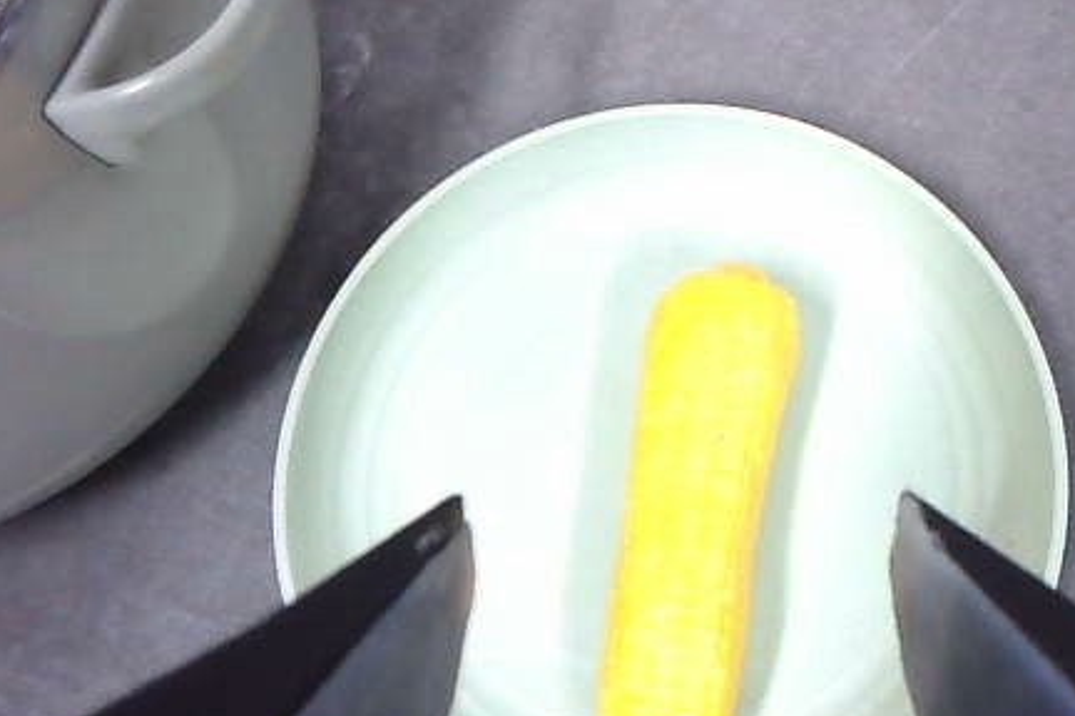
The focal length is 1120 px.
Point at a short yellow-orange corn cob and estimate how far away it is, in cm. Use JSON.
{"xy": [698, 535], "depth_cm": 26.3}
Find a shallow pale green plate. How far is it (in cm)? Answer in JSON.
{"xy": [464, 361], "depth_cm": 31.9}
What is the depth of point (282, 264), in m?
0.341
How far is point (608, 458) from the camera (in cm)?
30.9
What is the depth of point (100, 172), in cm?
23.8
